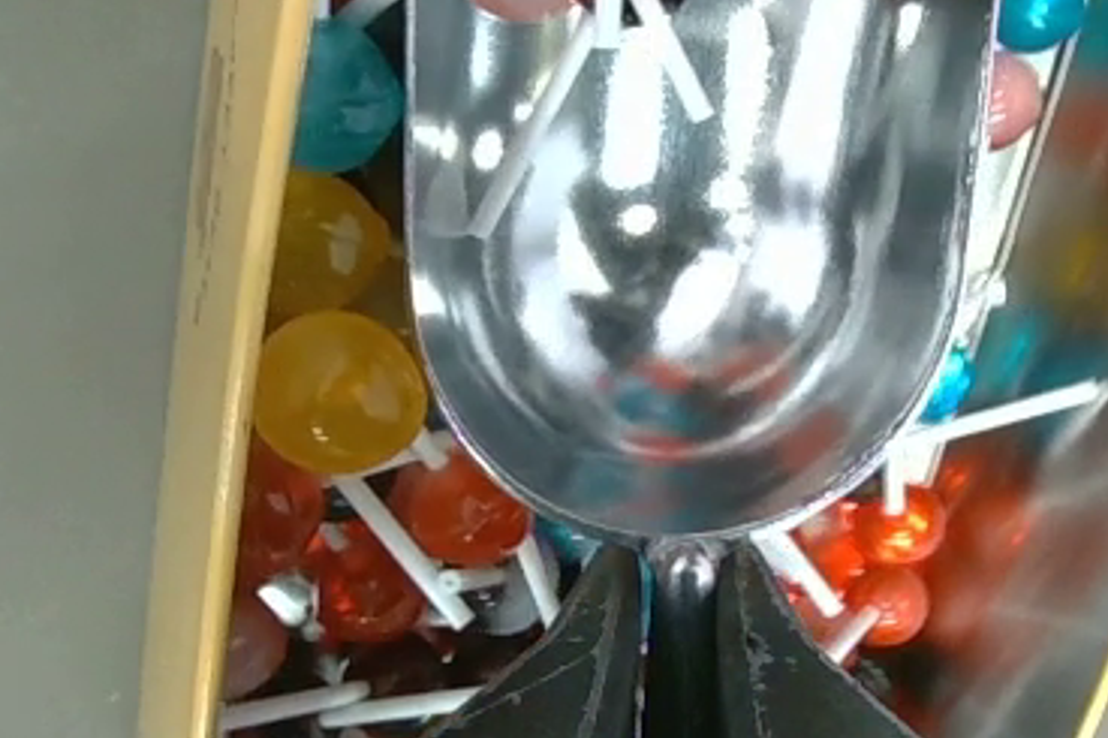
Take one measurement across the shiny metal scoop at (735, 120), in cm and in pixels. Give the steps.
Physical size ≈ 6.3 cm
Edges: (410, 120), (977, 120)
Size in pixels = 977 - 410 = 567 px
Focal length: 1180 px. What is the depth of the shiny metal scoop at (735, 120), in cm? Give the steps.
Distance = focal length * physical size / size in pixels = 1180 * 6.3 / 567 = 13.1 cm
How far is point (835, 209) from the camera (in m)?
0.14
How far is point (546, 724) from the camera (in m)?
0.09
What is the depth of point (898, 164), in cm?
13.6
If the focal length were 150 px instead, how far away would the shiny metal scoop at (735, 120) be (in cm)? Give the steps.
Distance = focal length * physical size / size in pixels = 150 * 6.3 / 567 = 1.7 cm
